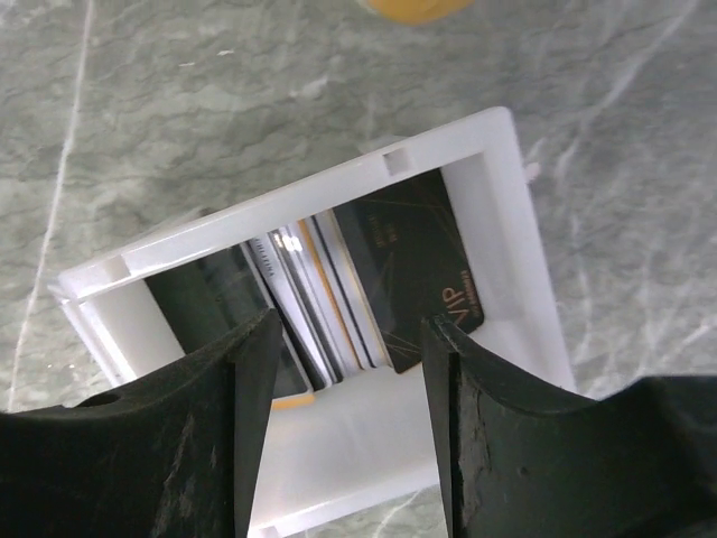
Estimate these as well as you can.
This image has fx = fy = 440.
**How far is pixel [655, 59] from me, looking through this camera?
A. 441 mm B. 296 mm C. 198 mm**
C

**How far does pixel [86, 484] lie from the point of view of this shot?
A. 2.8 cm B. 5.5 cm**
B

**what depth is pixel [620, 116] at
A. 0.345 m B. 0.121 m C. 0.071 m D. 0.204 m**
D

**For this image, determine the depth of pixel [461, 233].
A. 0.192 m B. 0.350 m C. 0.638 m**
A

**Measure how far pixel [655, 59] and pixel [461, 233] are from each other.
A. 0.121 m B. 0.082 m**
A

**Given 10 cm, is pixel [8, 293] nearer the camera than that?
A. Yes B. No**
B

